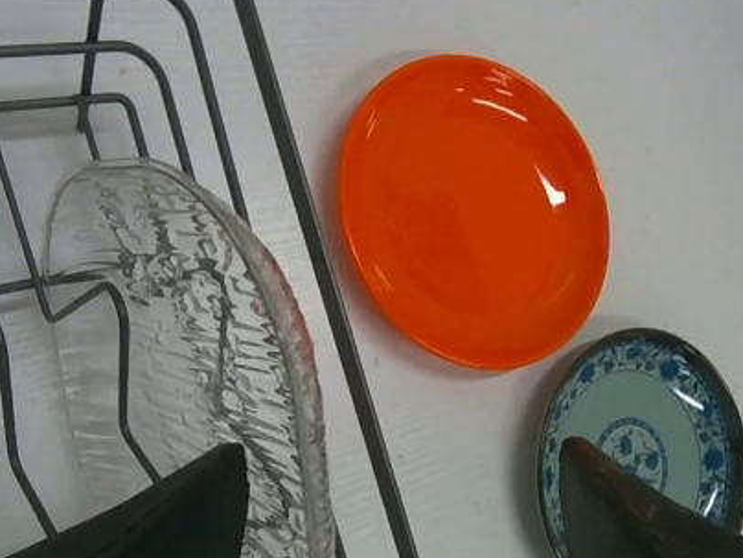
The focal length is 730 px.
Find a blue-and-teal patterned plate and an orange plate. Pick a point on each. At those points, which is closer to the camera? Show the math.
Blue-and-teal patterned plate: pixel (642, 446), depth ≈ 39.6 cm
Orange plate: pixel (471, 210), depth ≈ 35.7 cm
Depths: 35.7 < 39.6
Closer: orange plate
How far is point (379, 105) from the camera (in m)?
0.33
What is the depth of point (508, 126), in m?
0.37
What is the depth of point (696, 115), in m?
0.45
